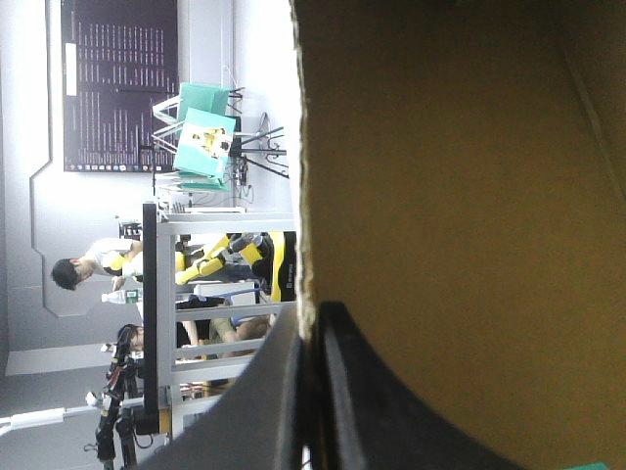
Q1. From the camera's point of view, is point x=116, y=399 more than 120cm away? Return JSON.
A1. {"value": true}

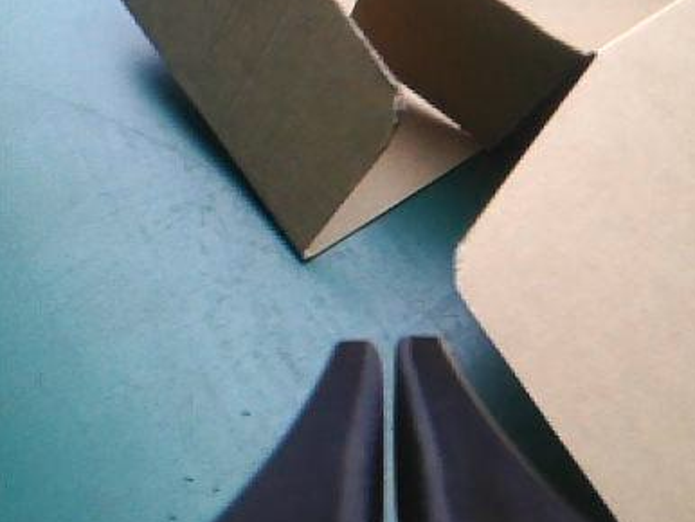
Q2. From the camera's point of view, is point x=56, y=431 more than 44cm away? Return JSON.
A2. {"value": false}

